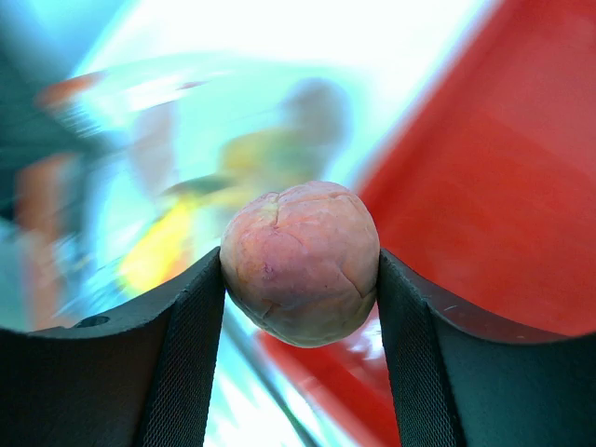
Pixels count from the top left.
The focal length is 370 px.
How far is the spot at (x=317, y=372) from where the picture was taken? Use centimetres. Somewhere near 28.8 centimetres.
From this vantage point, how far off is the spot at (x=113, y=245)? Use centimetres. The depth is 43.8 centimetres.
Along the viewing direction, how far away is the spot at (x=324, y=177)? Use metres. About 0.366 metres from the camera.
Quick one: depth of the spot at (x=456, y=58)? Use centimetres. Roughly 33.9 centimetres from the viewpoint.
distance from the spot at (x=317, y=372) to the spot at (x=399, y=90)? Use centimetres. They're about 27.1 centimetres apart.
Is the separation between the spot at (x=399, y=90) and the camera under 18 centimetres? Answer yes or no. No
